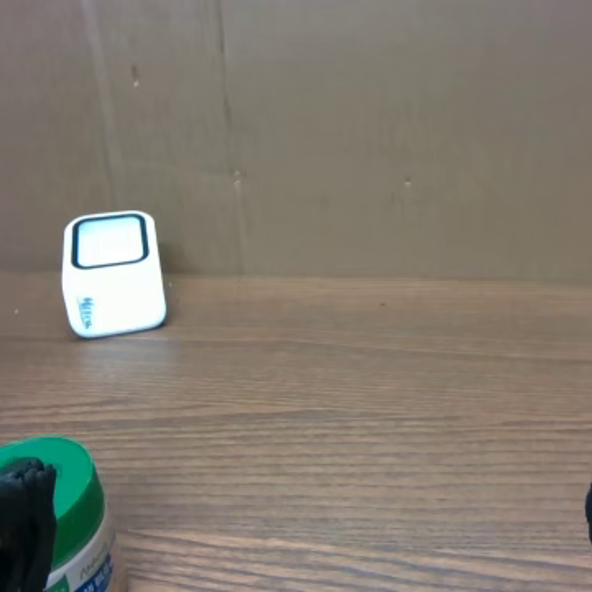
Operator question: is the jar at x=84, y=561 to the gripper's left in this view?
yes
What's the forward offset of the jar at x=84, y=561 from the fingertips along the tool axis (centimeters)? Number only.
8.8
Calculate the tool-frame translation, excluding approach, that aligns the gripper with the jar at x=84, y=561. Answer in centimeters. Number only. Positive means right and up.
[-10.9, -13.0]
